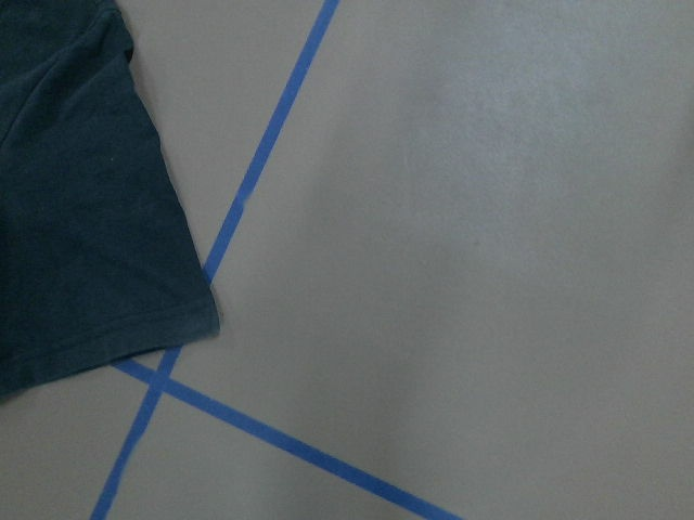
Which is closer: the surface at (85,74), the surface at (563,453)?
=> The surface at (563,453)
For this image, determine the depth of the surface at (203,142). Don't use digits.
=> Fourteen inches
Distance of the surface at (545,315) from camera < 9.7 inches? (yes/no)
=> No
